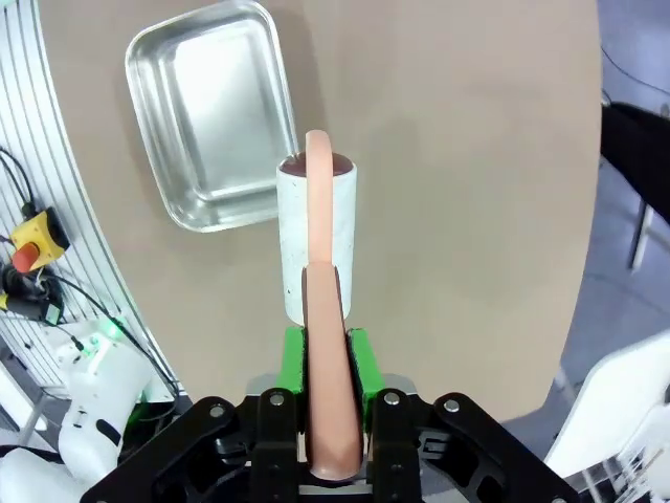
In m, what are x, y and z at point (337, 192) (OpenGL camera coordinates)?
(0.000, 0.033, -0.186)

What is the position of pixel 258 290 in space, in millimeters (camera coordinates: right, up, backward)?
(-91, -38, -429)

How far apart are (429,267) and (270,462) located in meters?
0.376

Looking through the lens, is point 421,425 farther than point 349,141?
No

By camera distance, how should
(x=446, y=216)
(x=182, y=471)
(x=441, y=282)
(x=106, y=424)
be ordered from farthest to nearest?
1. (x=106, y=424)
2. (x=441, y=282)
3. (x=446, y=216)
4. (x=182, y=471)

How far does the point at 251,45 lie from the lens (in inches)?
11.79

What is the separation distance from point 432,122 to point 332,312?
0.889ft

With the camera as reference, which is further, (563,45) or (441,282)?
(441,282)

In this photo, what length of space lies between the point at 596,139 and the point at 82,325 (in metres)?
0.872

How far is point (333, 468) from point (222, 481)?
1.30 inches

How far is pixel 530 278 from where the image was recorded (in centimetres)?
45.4

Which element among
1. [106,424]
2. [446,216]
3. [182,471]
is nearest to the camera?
[182,471]

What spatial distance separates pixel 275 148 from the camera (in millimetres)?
349

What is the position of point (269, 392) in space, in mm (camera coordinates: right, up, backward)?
(-20, -39, -105)

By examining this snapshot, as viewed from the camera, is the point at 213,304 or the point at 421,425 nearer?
the point at 421,425

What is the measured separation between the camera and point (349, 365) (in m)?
0.127

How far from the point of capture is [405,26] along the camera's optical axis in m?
0.301

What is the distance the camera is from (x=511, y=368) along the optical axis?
541 mm

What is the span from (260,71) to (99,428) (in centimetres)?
57.6

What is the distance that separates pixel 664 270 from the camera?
1597 millimetres

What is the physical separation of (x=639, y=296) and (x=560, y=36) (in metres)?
2.081

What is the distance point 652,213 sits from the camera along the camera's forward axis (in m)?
1.400

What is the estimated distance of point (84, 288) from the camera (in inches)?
22.70
